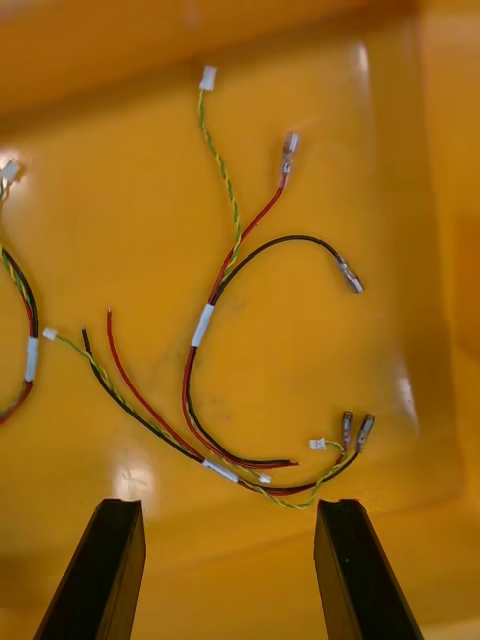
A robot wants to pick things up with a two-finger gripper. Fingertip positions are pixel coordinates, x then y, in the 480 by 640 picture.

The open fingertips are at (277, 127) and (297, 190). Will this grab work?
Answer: No

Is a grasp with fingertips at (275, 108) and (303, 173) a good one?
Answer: No

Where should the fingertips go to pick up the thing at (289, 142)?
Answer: [[256, 154], [317, 164]]

